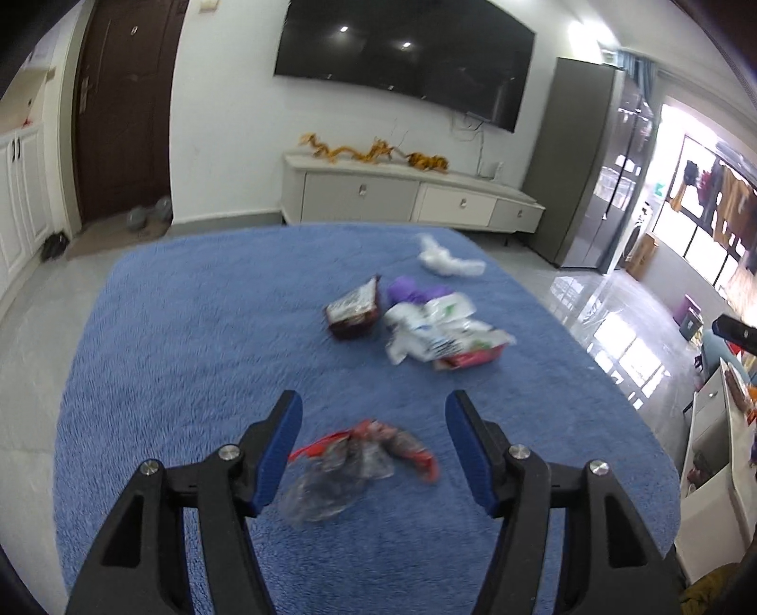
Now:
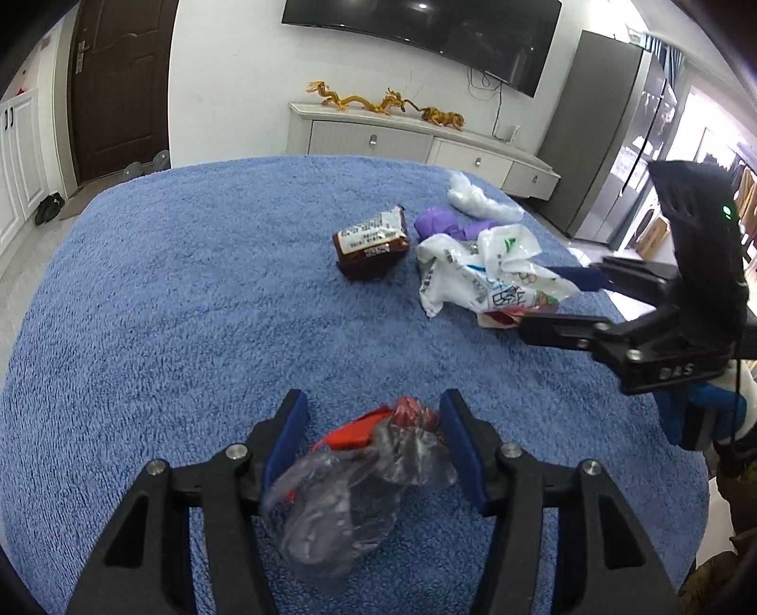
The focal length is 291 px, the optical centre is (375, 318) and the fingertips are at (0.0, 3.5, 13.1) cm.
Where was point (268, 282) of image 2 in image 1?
[280, 342]
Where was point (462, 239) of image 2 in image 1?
[421, 302]
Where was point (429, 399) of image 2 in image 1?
[393, 419]
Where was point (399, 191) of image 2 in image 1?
[378, 257]
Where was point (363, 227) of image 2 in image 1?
[345, 302]
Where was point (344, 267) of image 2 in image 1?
[333, 331]
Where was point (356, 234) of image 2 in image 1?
[340, 309]
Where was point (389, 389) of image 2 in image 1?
[366, 414]
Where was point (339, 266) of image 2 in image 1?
[331, 329]
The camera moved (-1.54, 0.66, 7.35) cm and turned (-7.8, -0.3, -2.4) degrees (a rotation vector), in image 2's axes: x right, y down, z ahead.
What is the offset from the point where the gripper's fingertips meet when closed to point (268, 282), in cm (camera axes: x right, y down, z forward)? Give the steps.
Same point in image 1: (280, 342)
Lens distortion: too large to triangulate
Estimated depth ≈ 17.3 cm
Right of the camera ≈ -6.7 cm
Down from the camera ≈ -2.3 cm
Offset = (right, down, depth) - fingertips = (-6.7, -2.3, 17.3) - (0.0, 3.5, 13.1) = (-6.7, -5.8, 4.2) cm
Would closing now pinch that exact spot? no
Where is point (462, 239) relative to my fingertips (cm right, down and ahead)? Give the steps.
Same point in image 1: (421, 302)
Lens distortion: too large to triangulate
Estimated depth ≈ 21.0 cm
Right of the camera ≈ 6.7 cm
Down from the camera ≈ -6.1 cm
Offset = (right, down, depth) - fingertips = (6.7, -6.1, 21.0) - (0.0, 3.5, 13.1) = (6.7, -9.6, 7.9) cm
Would closing now pinch that exact spot? no
